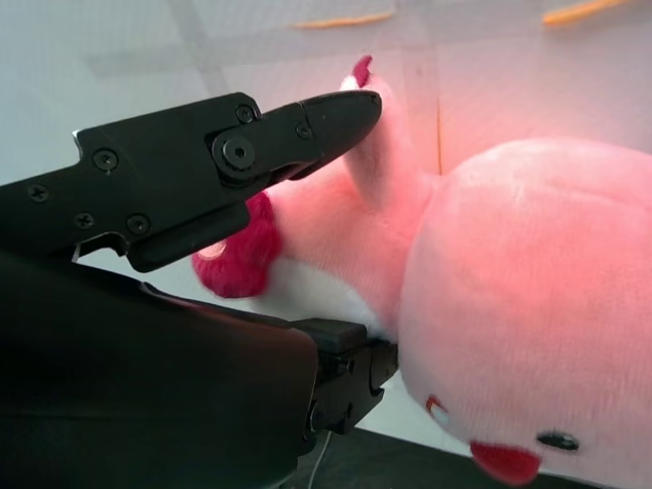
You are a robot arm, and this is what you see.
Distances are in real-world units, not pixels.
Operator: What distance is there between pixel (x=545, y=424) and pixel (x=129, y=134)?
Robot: 11.4 centimetres
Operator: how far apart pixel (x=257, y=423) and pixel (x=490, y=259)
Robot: 7.1 centimetres
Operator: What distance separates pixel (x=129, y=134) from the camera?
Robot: 7.3 centimetres
